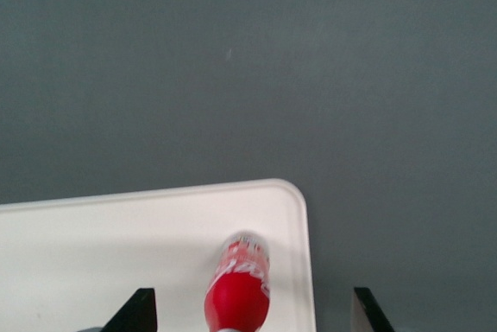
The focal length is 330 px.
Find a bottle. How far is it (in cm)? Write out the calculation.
Location: (239, 305)
Endpoints: (205, 309), (268, 312)
Span in pixels = √((268 − 205)² + (312 − 309)²) = 63 px
Physical span ≈ 4.9 cm
Distance from the camera = focal length × physical span / span in pixels = 330 × 4.9 / 63 = 25.7 cm
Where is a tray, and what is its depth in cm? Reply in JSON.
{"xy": [103, 247], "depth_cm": 36.0}
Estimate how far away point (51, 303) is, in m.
0.366
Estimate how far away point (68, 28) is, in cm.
33.1
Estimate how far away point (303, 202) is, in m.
0.362
